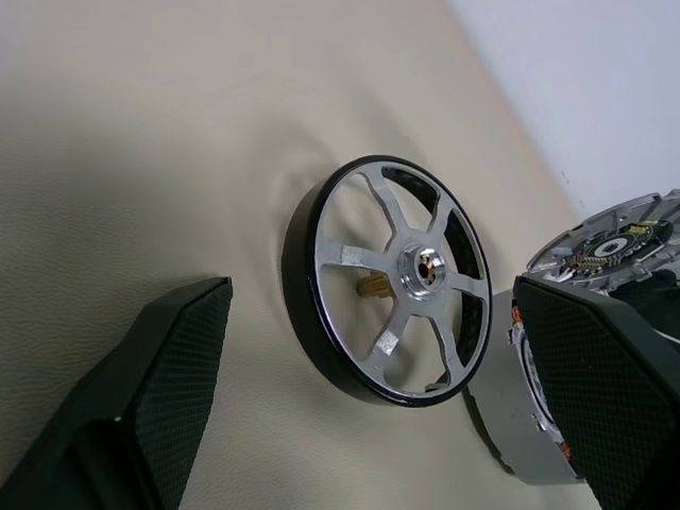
Work out how far the spot at x=245, y=88 is from the camera's viewpoint.
That's 146 mm.
How long would a straight line from the spot at x=51, y=304 to the spot at x=167, y=323 be?
Estimated: 24 mm.
Find the real distance, not the image one, between the spot at x=409, y=134 and the spot at x=160, y=270.
Just about 190 mm.
What's the depth of the spot at x=117, y=311 in this frame?
I'd estimate 85 mm.
From the spot at x=117, y=311, how far is the spot at x=245, y=88?
Roughly 93 mm.
Is the spot at x=160, y=270 nearer the camera than the spot at x=409, y=134, or is it the reverse?
The spot at x=160, y=270 is closer to the camera.
Along the viewing direction, how far away is the spot at x=167, y=323?
I'd estimate 72 mm.
